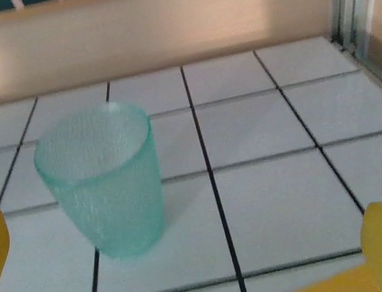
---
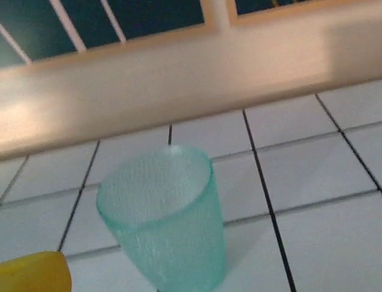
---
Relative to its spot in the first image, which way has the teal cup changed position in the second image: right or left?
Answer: right
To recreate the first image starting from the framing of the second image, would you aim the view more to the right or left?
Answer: right
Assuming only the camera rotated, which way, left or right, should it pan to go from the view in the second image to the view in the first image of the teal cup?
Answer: right
